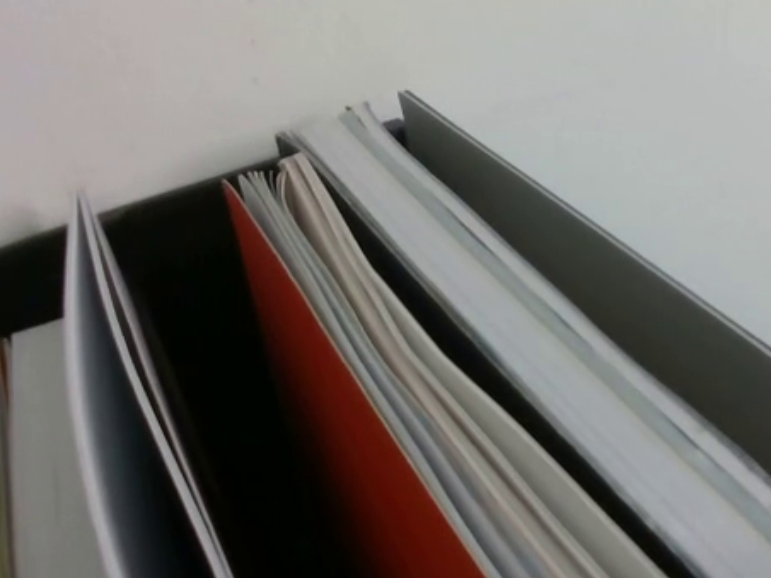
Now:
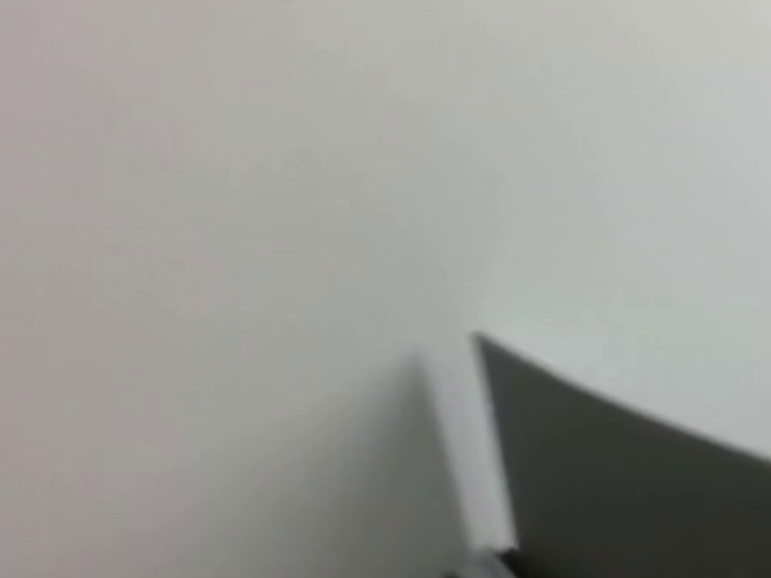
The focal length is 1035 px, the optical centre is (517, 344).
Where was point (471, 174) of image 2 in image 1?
out of view
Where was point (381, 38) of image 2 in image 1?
out of view
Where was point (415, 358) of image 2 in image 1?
out of view
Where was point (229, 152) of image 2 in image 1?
out of view
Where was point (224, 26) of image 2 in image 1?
out of view
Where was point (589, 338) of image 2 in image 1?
out of view
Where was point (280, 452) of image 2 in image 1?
out of view
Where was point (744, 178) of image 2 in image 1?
out of view
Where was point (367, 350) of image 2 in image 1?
out of view
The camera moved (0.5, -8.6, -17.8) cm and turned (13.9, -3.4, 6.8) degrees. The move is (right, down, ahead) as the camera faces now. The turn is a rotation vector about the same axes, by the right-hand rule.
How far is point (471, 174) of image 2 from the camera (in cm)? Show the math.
In image 1: out of view, so can't triangulate
Depth ≈ 42.7 cm
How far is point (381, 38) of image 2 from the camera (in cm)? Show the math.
In image 1: out of view, so can't triangulate
Depth ≈ 39.4 cm
